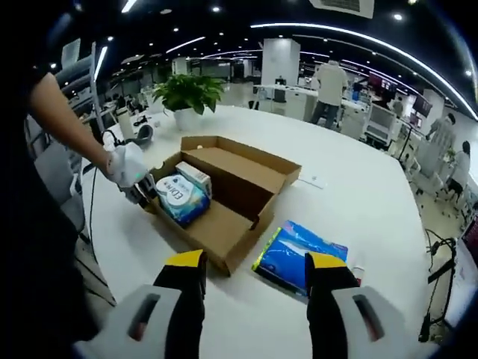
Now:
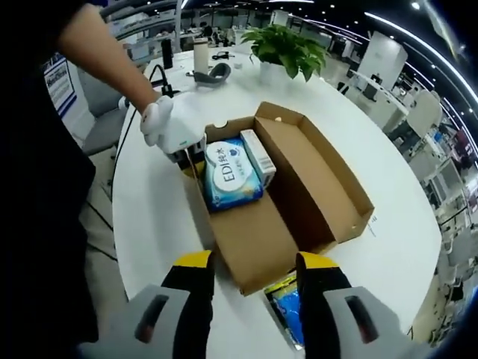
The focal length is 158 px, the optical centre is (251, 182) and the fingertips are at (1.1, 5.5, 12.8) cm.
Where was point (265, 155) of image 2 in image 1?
[198, 172]
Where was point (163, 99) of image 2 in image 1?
[117, 148]
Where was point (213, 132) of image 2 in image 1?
[156, 173]
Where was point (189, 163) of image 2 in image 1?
[146, 200]
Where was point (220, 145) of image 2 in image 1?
[164, 180]
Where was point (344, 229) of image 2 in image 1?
[280, 187]
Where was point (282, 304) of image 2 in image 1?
[267, 262]
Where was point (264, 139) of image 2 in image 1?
[193, 162]
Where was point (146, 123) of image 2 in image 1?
[111, 165]
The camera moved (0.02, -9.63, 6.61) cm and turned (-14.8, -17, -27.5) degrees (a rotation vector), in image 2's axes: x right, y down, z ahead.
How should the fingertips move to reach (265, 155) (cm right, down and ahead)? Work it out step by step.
In image 1: (198, 172)
Lens distortion: small
Corrected for the turn = (198, 172) rotated by (14.8, 17, 27.5) degrees = (264, 119)
Disparity in y = 119 − 155 = -36 px
Pixels from centre = 119 − 182 = -63 px
Depth = (focal length × move down − pixels from centre × move ahead) ÷ disparity = (158 × (-9.63) − (-63) × 6.61) ÷ (-36) = (-1521.54 − (-416.43)) ÷ (-36) = -1105.11 ÷ (-36) = 30.7 cm
Right of the camera ≈ 2.8 cm
Down from the camera ≈ -5.4 cm
Offset = (right, down, depth) − fingertips = (2.8, -5.4, 30.7) − (1.1, 5.5, 12.8) = (1.7, -10.9, 17.9) cm
Between the fingers? no
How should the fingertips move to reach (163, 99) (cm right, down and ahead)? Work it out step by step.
In image 1: (117, 148)
Lens distortion: too large to triangulate
Depth by eye ≈ 13.8 cm
Right of the camera ≈ -9.8 cm
Down from the camera ≈ -9.3 cm
Offset = (right, down, depth) − fingertips = (-9.8, -9.3, 13.8) − (1.1, 5.5, 12.8) = (-10.9, -14.8, 1.0) cm
Between the fingers? no
